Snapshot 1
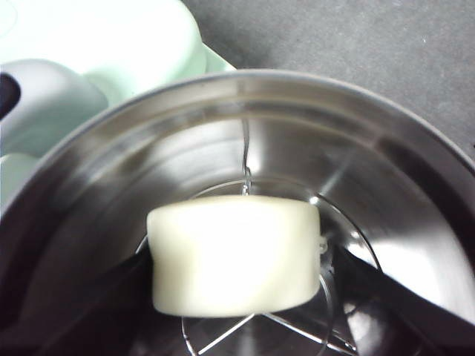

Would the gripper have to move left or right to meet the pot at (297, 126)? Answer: Right.
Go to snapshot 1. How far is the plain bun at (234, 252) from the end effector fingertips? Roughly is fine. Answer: 3 cm.
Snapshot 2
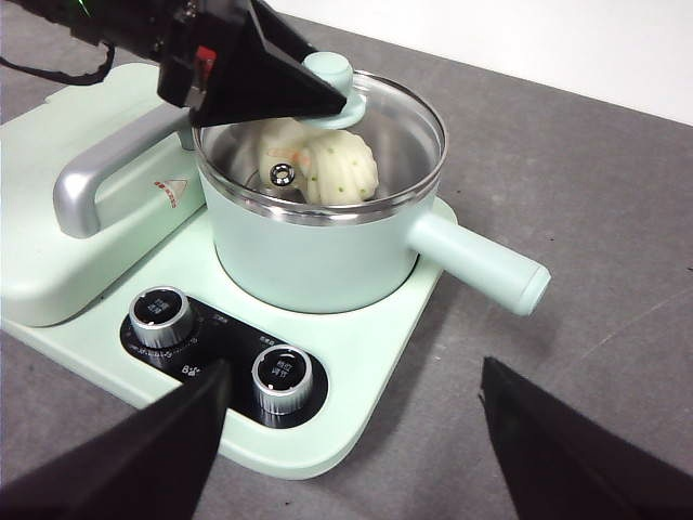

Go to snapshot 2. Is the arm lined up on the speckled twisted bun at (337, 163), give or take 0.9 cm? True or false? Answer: False.
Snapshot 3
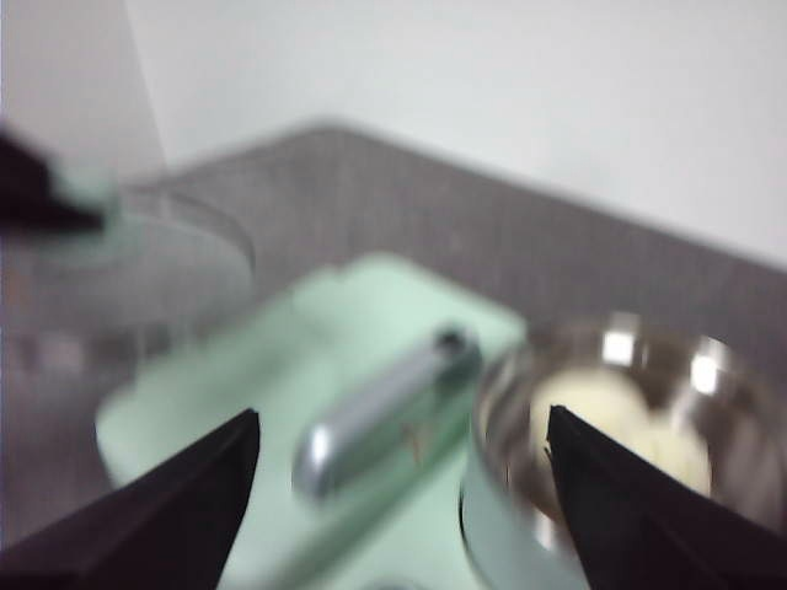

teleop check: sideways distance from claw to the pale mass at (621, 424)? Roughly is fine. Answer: 10 cm right.
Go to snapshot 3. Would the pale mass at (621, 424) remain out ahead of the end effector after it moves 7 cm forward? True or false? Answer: True.
